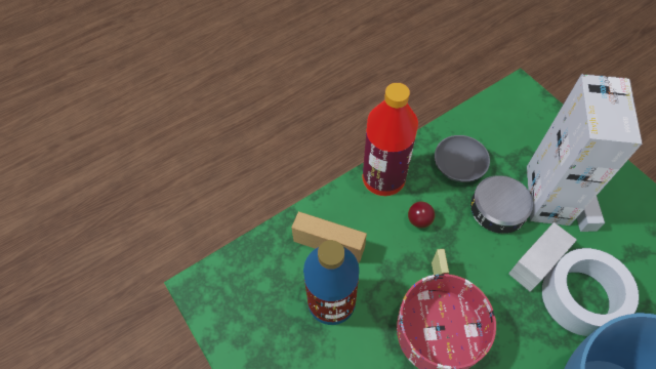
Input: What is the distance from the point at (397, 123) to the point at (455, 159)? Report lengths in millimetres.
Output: 210
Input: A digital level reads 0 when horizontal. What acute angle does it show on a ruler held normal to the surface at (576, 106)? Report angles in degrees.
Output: 0
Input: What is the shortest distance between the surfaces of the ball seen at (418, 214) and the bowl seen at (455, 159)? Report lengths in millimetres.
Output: 61
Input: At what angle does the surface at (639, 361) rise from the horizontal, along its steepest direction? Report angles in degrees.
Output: 74
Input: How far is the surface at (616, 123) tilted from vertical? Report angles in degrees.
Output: 90
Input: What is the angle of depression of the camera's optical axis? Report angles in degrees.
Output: 60
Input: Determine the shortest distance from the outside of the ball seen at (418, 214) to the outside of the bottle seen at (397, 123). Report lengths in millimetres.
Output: 38
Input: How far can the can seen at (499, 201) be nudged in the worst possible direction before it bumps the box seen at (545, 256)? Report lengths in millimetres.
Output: 31
